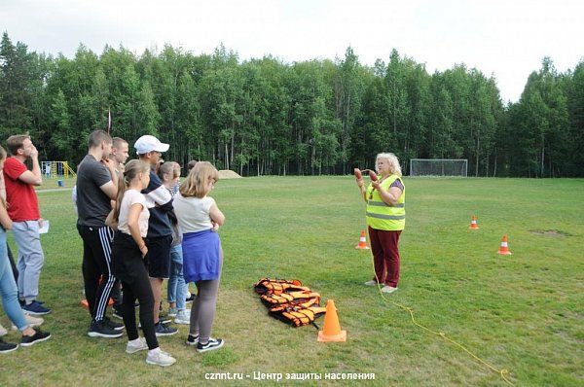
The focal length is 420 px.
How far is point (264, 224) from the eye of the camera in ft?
42.5

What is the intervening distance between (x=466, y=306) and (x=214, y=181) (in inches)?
152

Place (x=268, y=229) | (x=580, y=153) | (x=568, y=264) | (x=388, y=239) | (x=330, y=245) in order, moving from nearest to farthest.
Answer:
(x=388, y=239), (x=568, y=264), (x=330, y=245), (x=268, y=229), (x=580, y=153)

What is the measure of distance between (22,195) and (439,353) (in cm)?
533

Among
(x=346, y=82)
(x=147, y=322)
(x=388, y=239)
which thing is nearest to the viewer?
(x=147, y=322)

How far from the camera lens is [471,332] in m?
4.88

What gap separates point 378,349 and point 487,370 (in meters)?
1.05

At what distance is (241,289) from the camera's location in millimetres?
6559

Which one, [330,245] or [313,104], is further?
[313,104]

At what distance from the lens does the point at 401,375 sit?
3.91 metres

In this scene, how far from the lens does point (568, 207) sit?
17031 mm

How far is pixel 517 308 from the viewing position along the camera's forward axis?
563 centimetres

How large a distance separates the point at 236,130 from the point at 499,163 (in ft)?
131

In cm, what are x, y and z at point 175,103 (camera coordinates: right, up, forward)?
(-1654, 1280, 5975)

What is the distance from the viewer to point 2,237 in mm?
4316

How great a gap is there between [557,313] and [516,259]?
3103mm

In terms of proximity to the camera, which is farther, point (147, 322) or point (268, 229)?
point (268, 229)

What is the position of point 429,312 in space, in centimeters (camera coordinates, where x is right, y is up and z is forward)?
(181, -156, 551)

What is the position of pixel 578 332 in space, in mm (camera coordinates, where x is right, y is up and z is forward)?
(3339, -1616, 4895)

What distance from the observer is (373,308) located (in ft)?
18.7

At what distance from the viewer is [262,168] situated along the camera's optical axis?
64.1 m

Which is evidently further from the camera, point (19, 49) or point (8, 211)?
point (19, 49)

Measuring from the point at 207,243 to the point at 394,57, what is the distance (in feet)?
210
